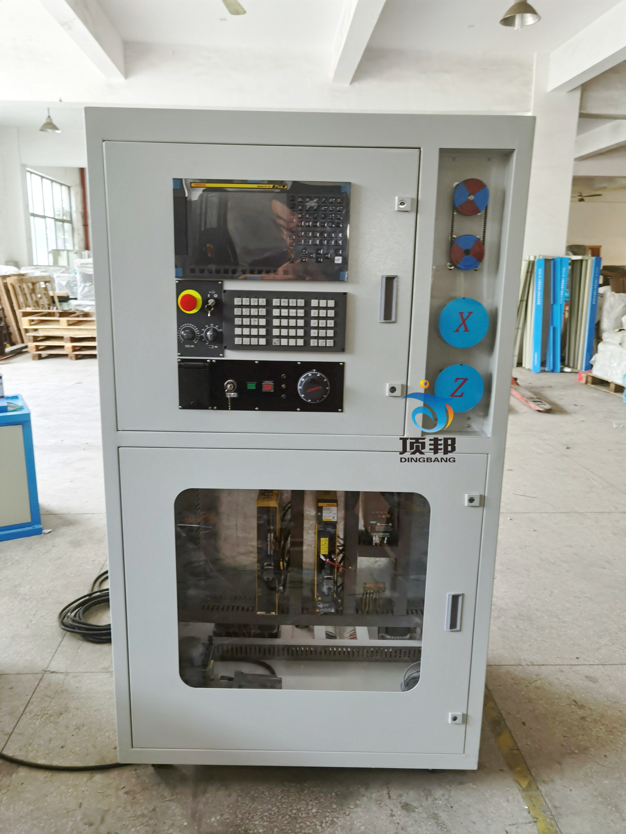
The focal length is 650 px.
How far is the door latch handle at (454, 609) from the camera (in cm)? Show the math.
Opposite edges: (455, 593), (452, 631)
Real span ≈ 10.1 cm
Span in pixels = √((455 - 452)² + (631 - 593)²) = 38 px
Distance = focal length × real span / span in pixels = 650 × 10.1 / 38 = 172.8 cm
